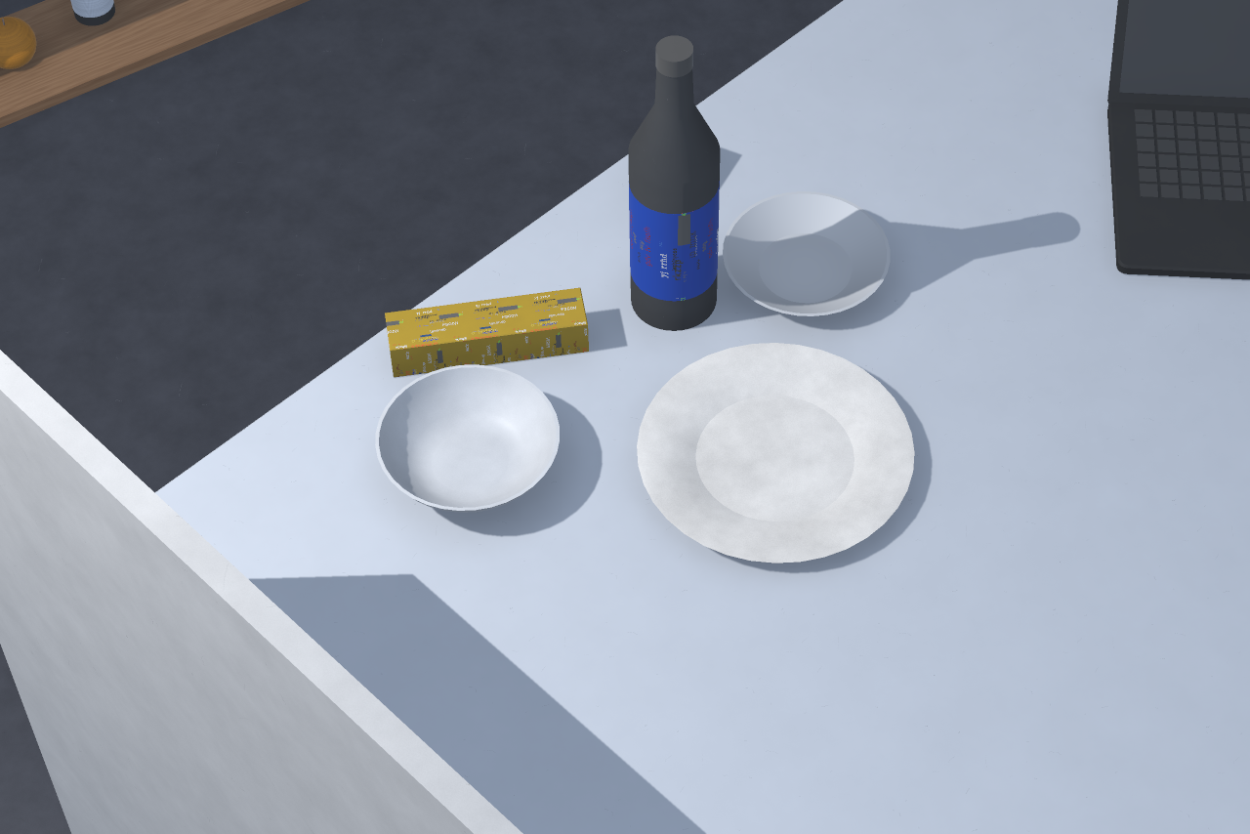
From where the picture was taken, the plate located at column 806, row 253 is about 2.28 m away.
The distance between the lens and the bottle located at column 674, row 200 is 2.10 m.
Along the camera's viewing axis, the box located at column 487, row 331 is 2.18 m out.
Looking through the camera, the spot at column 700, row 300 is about 2.21 m away.
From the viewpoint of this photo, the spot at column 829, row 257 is 2.27 m away.
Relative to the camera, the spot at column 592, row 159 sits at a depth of 3.28 m.
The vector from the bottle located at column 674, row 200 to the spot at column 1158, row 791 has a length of 0.61 m.
